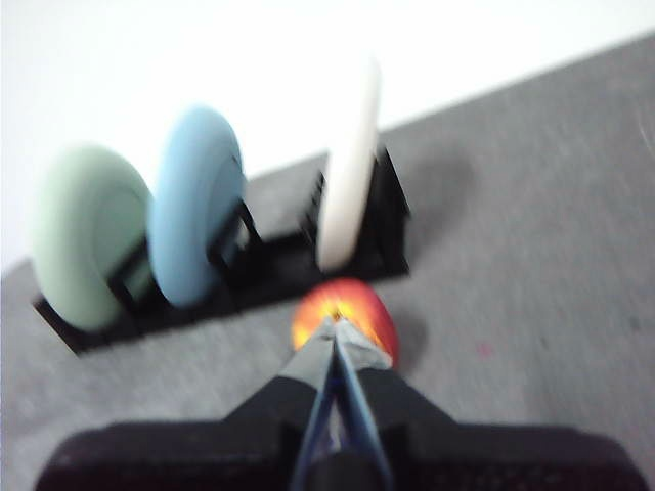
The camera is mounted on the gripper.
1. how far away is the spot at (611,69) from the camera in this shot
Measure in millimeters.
611
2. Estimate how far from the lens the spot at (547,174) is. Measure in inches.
18.2
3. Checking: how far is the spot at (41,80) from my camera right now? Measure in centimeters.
77.5
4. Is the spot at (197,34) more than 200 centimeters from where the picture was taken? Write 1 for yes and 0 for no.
0
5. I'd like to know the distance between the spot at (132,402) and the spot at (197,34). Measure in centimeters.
55.5
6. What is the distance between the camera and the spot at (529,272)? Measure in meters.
0.357
